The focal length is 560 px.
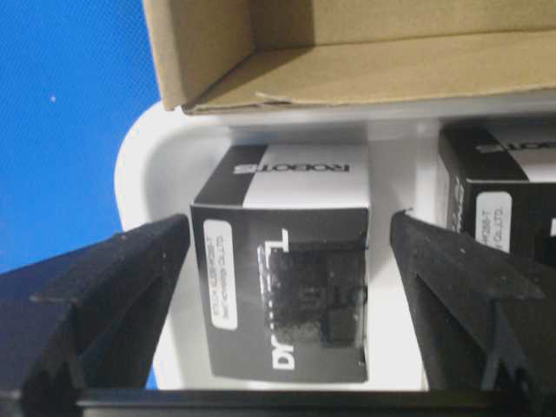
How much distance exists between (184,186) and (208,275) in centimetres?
4.0

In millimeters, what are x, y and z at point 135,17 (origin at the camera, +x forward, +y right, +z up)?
(187, -46, 66)

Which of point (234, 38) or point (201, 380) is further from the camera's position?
point (201, 380)

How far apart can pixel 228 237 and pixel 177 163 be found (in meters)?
0.040

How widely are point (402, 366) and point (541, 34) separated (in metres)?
0.135

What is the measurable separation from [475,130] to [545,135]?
2.0 centimetres

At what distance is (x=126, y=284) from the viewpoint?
0.112 m

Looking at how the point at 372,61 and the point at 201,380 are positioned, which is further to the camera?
the point at 201,380

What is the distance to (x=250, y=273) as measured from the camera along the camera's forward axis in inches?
6.07

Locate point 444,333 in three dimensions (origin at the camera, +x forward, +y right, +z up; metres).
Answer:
(0.129, 0.039, -0.027)

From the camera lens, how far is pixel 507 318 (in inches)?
3.39

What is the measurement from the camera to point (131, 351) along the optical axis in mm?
130

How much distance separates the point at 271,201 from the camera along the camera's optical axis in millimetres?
149

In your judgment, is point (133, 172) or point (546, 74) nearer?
point (546, 74)

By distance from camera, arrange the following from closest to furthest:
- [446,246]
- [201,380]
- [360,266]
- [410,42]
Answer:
1. [446,246]
2. [360,266]
3. [410,42]
4. [201,380]

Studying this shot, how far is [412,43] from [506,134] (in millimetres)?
39

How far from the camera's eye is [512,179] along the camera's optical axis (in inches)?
5.40

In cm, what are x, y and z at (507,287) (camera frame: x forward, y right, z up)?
(9.6, 4.0, -1.2)

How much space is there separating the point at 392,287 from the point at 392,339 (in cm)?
2.4

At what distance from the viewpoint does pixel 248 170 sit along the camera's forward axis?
0.170 meters

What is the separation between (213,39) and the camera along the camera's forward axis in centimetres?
14.5

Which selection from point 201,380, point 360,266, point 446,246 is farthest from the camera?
point 201,380

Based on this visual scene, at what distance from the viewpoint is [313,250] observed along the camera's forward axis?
0.149 m
